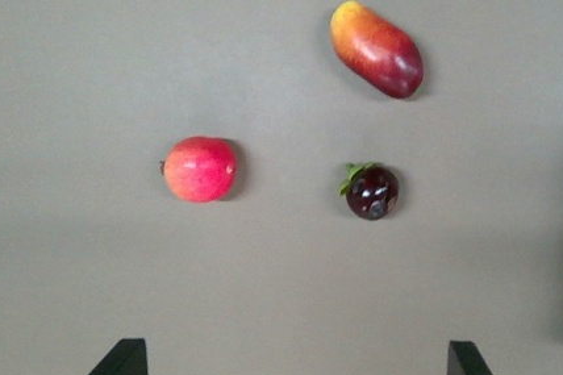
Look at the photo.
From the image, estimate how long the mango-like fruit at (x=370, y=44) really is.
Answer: about 11.6 centimeters
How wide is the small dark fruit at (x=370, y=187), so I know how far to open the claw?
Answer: about 6.1 centimeters
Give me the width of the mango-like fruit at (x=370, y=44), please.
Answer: about 6.1 centimeters
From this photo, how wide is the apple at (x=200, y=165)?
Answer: about 8.1 centimeters
